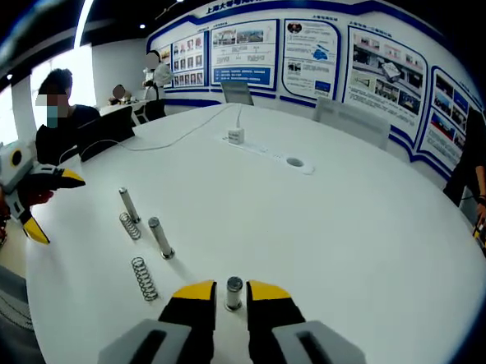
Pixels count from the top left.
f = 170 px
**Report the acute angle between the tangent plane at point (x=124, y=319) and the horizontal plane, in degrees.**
0°

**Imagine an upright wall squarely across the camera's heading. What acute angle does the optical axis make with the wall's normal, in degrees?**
34°

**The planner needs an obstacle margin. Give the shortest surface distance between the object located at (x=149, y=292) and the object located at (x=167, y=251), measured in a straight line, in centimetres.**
2 cm

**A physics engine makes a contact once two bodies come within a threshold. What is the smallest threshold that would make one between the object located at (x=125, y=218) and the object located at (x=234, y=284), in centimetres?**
14 cm

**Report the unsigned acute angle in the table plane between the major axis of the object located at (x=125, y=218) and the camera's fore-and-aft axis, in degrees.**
55°

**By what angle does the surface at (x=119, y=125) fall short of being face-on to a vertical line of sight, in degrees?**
73°

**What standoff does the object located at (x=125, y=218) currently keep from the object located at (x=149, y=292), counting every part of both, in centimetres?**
3 cm

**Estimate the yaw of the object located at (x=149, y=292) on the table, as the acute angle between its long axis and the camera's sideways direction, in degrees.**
51°

